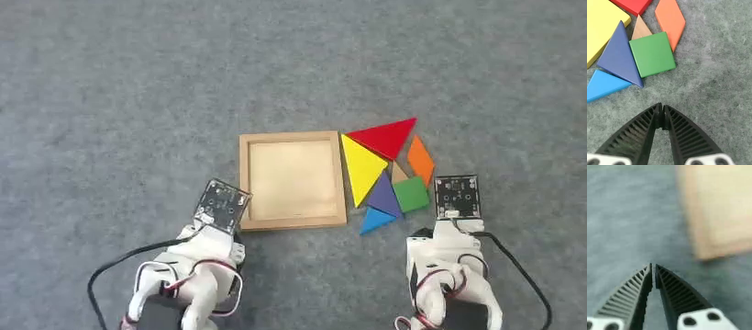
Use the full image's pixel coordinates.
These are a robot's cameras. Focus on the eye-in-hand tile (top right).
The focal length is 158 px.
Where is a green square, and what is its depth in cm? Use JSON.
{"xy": [652, 54], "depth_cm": 14.7}
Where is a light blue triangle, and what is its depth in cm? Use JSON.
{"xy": [601, 85], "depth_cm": 13.8}
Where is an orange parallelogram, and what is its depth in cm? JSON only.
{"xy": [670, 20], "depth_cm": 15.8}
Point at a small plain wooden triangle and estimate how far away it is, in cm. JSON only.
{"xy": [641, 31], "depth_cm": 15.5}
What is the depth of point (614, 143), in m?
0.083
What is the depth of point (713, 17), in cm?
16.9
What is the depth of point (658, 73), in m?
0.152
